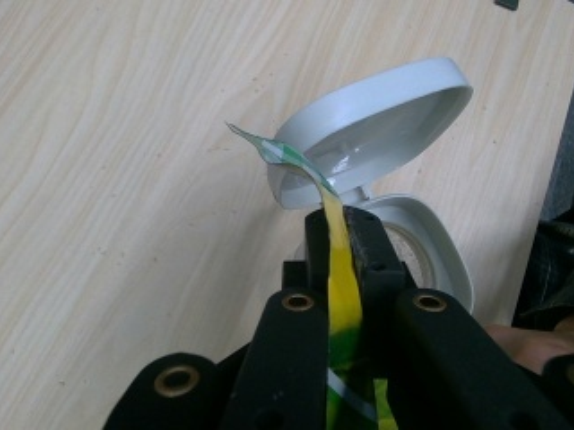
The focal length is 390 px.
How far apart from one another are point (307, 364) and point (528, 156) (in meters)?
0.332

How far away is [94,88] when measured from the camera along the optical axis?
0.962ft

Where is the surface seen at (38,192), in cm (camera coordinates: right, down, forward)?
(-17.1, -1.5, 27.3)

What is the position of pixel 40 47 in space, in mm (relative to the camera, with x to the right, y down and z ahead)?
(-185, -126, 297)

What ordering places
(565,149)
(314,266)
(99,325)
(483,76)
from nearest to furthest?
(314,266) → (99,325) → (483,76) → (565,149)

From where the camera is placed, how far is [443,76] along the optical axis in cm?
11.3

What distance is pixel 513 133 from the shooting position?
0.317 metres

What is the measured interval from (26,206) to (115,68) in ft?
0.390

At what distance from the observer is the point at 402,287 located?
0.081 m

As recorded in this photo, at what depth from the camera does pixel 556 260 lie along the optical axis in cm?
37.9

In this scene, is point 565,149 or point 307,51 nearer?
point 307,51

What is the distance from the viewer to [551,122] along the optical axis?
1.057 feet

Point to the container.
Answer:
[373,126]

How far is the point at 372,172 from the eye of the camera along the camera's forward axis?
0.182m

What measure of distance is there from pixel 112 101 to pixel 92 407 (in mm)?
211

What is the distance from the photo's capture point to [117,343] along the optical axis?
25.7 centimetres

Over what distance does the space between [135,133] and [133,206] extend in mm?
56

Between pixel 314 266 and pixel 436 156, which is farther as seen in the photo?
pixel 436 156
